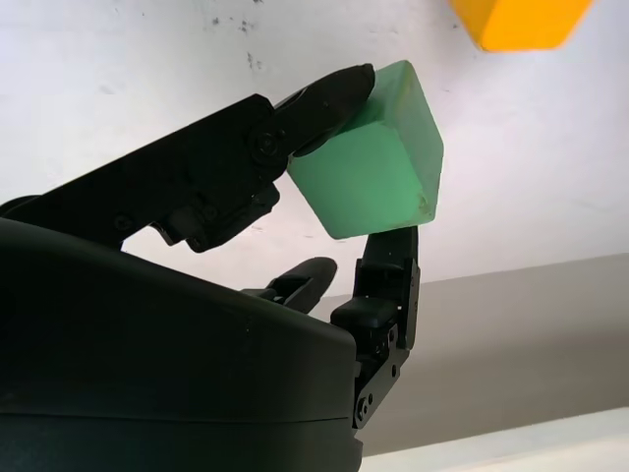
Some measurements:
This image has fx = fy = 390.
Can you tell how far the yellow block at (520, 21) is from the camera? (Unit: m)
Maybe 0.173 meters.
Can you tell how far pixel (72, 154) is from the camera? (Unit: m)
Maybe 0.332 meters.
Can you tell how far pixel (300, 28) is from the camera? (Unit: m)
Maybe 0.265 meters.
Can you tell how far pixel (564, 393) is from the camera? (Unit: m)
Maybe 0.747 meters.
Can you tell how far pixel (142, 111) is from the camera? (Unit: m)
Maybe 0.304 meters.
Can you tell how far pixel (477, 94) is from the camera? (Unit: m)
Maybe 0.339 meters.
